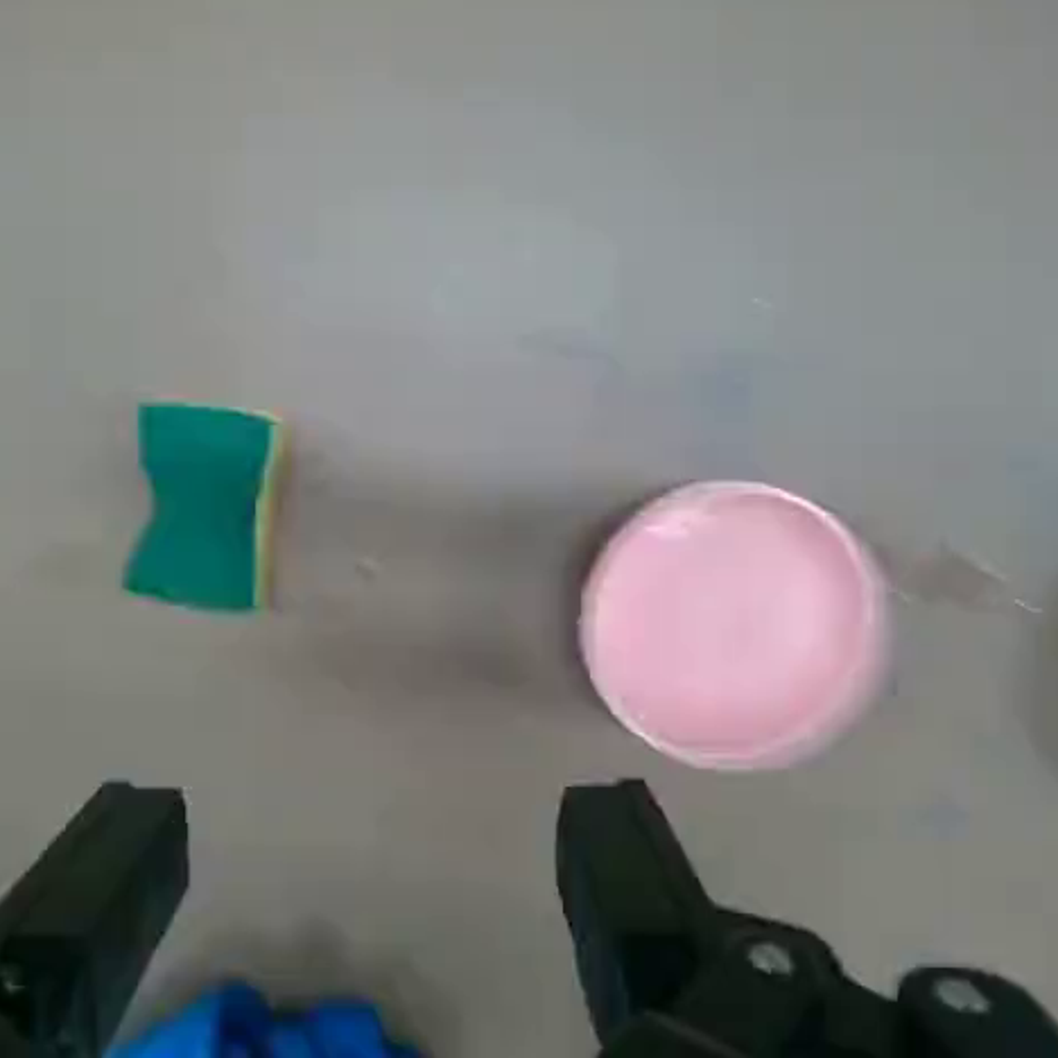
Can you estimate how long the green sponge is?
~106 millimeters
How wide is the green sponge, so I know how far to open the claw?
~61 millimeters
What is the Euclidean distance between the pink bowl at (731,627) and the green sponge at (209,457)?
~281 millimeters
